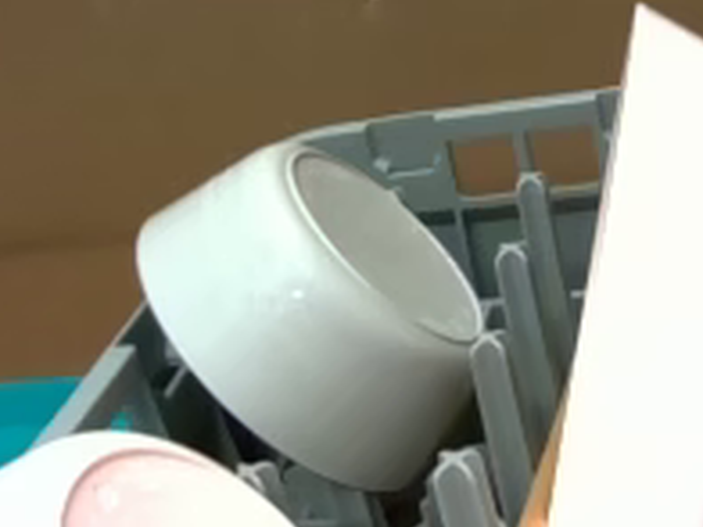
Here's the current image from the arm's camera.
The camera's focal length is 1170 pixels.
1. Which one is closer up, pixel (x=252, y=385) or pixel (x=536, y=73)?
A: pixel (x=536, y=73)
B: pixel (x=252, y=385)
B
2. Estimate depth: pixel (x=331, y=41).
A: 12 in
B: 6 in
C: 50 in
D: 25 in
D
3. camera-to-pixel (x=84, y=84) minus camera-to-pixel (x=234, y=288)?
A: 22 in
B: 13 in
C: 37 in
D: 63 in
B
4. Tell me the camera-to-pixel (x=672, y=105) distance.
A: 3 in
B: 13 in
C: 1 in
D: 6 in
D
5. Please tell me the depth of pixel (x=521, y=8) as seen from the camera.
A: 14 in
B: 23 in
B
